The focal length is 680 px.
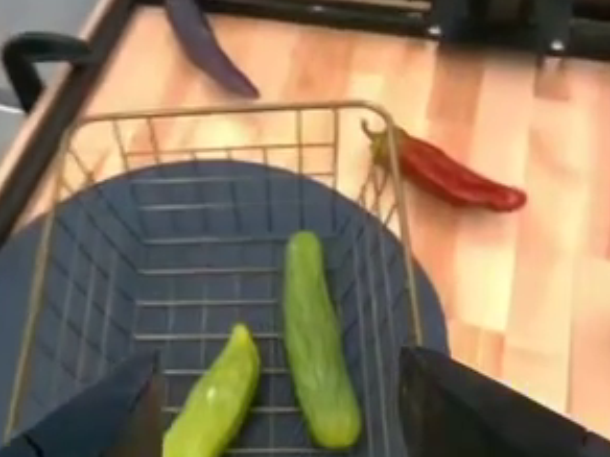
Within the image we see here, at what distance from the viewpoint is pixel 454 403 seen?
0.086m

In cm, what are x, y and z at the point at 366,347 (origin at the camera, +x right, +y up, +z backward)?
(4.3, -8.7, -49.7)

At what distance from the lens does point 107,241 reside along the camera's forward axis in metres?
0.546

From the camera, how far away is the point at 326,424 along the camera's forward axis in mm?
427

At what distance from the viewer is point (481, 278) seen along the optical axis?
0.535 m

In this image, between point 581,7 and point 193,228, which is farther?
point 581,7

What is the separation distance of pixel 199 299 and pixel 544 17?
40.7 cm

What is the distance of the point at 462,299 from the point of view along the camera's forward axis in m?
0.524

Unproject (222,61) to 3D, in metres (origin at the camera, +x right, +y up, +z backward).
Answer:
(-0.080, 0.157, -0.639)

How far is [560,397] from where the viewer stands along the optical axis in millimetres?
481

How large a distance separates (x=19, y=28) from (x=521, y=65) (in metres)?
1.749

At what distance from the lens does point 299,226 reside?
55.9 cm

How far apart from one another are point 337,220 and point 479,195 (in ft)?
0.362

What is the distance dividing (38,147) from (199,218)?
171mm

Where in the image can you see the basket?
[222,153]

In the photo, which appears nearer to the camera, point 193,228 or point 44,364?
point 44,364

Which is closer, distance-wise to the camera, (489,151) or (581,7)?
(489,151)

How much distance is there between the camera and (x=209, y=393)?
0.439 meters
